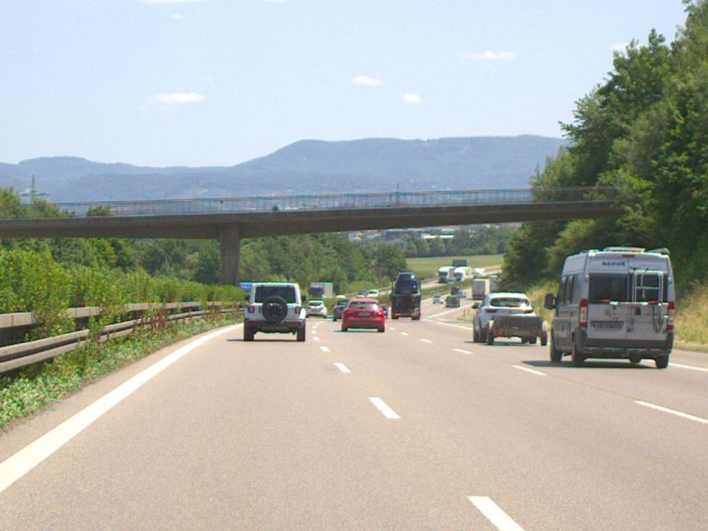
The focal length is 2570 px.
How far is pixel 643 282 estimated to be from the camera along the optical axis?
55.7 m

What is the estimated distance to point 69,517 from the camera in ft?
54.0

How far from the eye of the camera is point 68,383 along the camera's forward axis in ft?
111

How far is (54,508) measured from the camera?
680 inches

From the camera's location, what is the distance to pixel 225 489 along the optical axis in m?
19.0

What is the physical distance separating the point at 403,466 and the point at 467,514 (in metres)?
4.35

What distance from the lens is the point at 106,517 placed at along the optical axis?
16.5m

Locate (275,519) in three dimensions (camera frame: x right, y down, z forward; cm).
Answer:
(-51, 164, 1666)

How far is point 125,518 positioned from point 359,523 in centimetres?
151

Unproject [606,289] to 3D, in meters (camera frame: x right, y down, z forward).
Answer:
(5.21, 0.49, 53.15)

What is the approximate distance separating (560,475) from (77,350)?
20.6m

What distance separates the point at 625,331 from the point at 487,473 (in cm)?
3260

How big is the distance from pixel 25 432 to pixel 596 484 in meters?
7.59

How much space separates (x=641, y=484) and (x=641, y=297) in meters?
33.4

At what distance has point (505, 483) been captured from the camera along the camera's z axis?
19950mm

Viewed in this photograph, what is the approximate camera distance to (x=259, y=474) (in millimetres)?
20414

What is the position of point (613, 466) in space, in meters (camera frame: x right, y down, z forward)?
(2.25, 1.72, 22.20)

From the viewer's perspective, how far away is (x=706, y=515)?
17.6m
